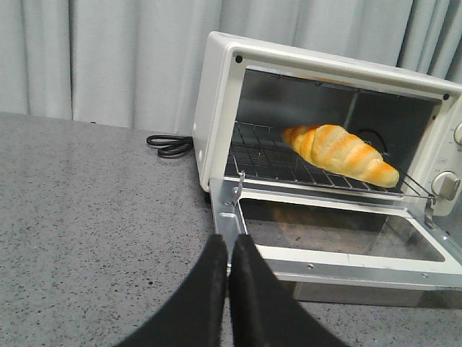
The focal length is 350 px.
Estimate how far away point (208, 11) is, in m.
0.625
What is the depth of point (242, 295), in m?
0.080
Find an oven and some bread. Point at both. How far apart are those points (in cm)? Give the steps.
Oven: at (343, 238), depth ~ 44.4 cm
Bread: at (326, 146), depth ~ 43.5 cm
Gap across the image ~ 11.7 cm
Depth gap = 44.4 - 43.5 = 0.9 cm
Total distance = sqrt(gap across the image**2 + depth gap**2) = sqrt(11.7**2 + 0.9**2) = 11.7 cm
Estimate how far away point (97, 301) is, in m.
0.286
